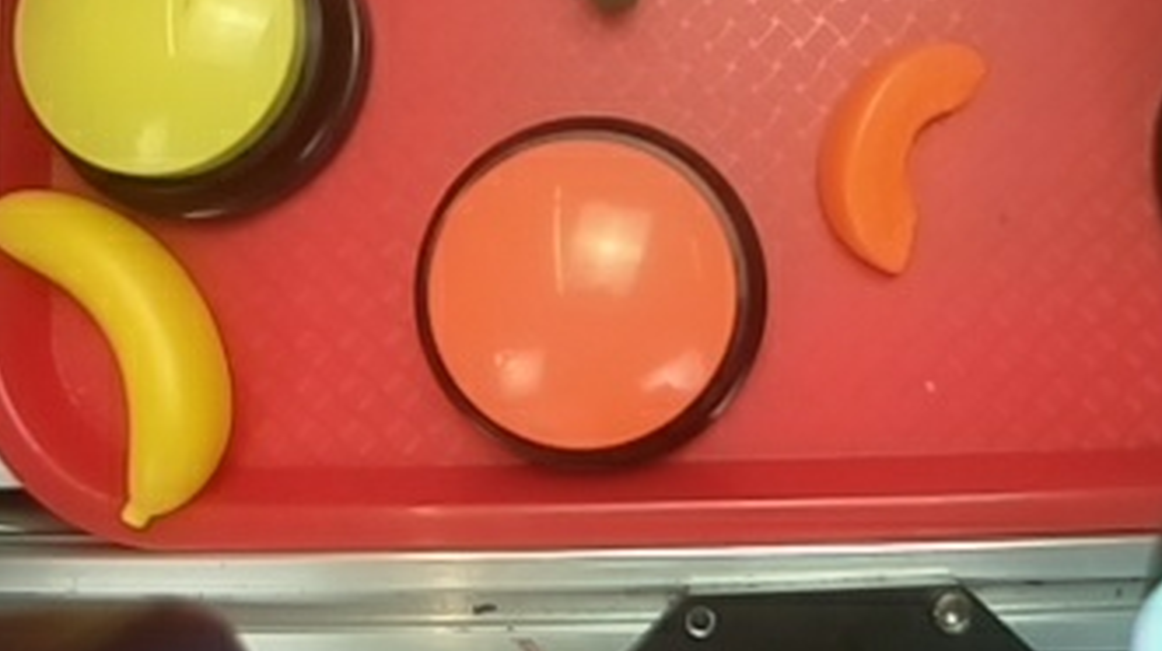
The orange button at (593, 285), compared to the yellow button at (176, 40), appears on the right side in the image.
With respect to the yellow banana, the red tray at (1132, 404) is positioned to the right in the frame.
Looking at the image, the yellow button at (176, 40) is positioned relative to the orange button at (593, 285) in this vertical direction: up.
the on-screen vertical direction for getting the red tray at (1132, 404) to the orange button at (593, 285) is up
